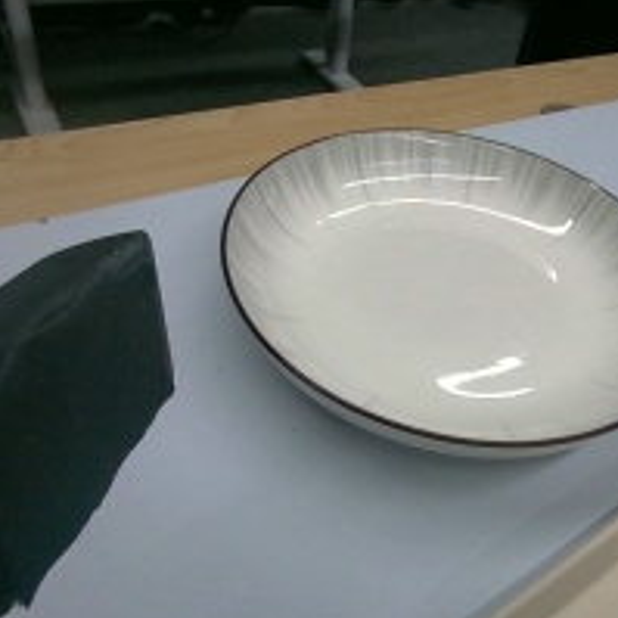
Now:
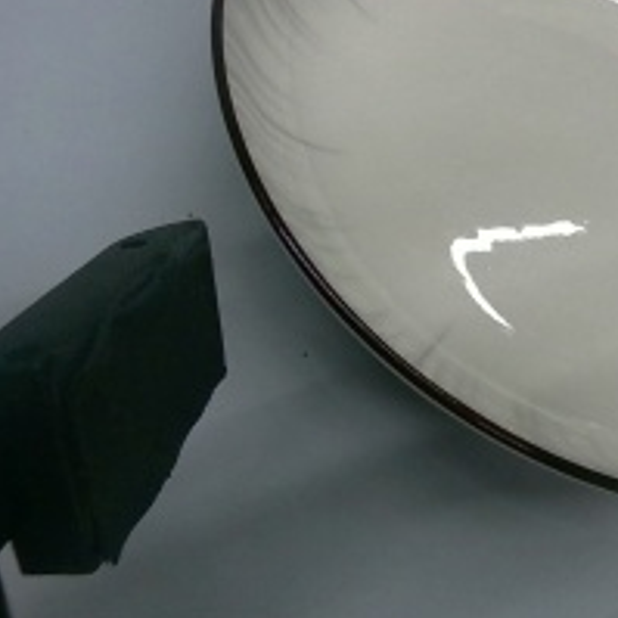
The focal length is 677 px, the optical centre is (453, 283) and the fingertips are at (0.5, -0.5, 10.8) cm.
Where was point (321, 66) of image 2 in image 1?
[280, 275]
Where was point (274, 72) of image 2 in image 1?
[253, 282]
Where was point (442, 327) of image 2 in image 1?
[375, 396]
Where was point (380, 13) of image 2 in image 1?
[311, 243]
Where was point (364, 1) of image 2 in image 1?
[301, 237]
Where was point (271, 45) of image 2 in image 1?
[250, 267]
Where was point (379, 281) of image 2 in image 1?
[334, 378]
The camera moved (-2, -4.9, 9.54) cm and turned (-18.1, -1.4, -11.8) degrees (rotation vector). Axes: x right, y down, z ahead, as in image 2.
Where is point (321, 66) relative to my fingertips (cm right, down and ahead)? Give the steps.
Match in image 1: (280, 275)
Lens distortion: small
Without the rotation = (280, 275) rotated by (18.1, 1.4, 11.8) degrees = (316, 18)
Parallax in y = 18 − 66 = -48 px
Pixels from centre = 18 − 283 = -265 px
Depth = (focal length × move down − pixels from centre × move ahead) ÷ parallax = (677 × (-4.9) − (-265) × 9.54) ÷ (-48) = (-3317.3 − (-2528.1)) ÷ (-48) = -789.2 ÷ (-48) = 16.4 cm
Right of the camera = (x − centre x) × depth ÷ focal length = (321 − 453) × 16.4 ÷ 677 = -3.2 cm
Down from the camera = (y − centre y) × depth ÷ focal length = (66 − 283) × 16.4 ÷ 677 = -5.3 cm
From the fingertips = (right, down, depth) − fingertips = (-3.2, -5.3, 16.4) − (0.5, -0.5, 10.8) = (-3.7, -4.8, 5.6) cm
Is that point where the fingertips would close? no
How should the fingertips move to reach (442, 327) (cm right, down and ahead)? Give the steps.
Match in image 1: (375, 396)
Lens distortion: small
Without the rotation = (375, 396) rotated by (18.1, 1.4, 11.8) degrees = (392, 165)
Parallax in y = 165 − 327 = -162 px
Pixels from centre = 165 − 283 = -118 px
Depth = (focal length × move down − pixels from centre × move ahead) ÷ parallax = (677 × (-4.9) − (-118) × 9.54) ÷ (-162) = (-3317.3 − (-1125.72)) ÷ (-162) = -2191.58 ÷ (-162) = 13.5 cm
Right of the camera = (x − centre x) × depth ÷ focal length = (442 − 453) × 13.5 ÷ 677 = -0.2 cm
Down from the camera = (y − centre y) × depth ÷ focal length = (327 − 283) × 13.5 ÷ 677 = 0.9 cm
From the fingertips = (right, down, depth) − fingertips = (-0.2, 0.9, 13.5) − (0.5, -0.5, 10.8) = (-0.7, 1.4, 2.7) cm
Is that point where the fingertips would close? no
